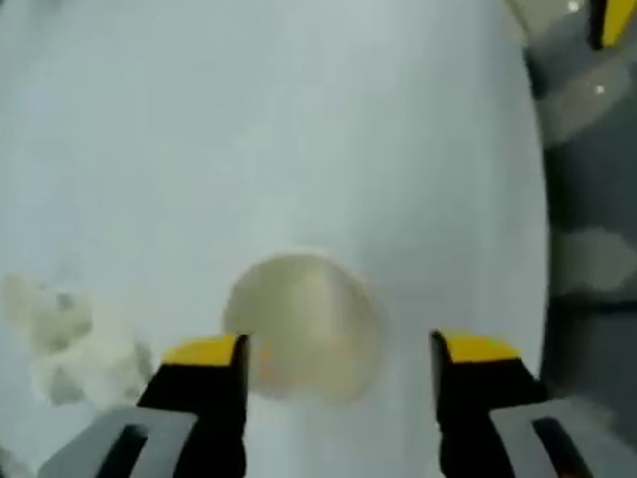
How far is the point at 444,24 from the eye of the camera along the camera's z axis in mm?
226

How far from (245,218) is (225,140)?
0.223 ft

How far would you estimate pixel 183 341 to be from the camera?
262mm

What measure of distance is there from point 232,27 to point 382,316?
0.288m

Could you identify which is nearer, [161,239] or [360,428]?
[360,428]

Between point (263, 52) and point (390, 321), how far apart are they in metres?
0.245

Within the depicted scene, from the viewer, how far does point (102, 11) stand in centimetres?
30.4

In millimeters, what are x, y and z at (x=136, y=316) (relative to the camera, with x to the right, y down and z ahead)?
(-169, 77, 271)

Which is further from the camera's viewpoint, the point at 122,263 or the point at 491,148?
the point at 122,263

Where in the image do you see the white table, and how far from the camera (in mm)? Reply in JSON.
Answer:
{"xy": [267, 92], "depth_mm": 253}

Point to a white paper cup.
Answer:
(306, 326)

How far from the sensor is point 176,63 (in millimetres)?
272

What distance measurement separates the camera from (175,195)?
0.266 metres

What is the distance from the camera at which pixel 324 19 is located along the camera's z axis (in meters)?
0.246

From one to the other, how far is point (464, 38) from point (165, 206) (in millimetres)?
298

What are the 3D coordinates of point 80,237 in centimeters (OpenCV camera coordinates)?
(-25.4, 0.8, 28.8)

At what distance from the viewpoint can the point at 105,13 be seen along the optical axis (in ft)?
0.991

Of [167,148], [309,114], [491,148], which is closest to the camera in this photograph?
[491,148]

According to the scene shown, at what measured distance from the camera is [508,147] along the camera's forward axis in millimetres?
217
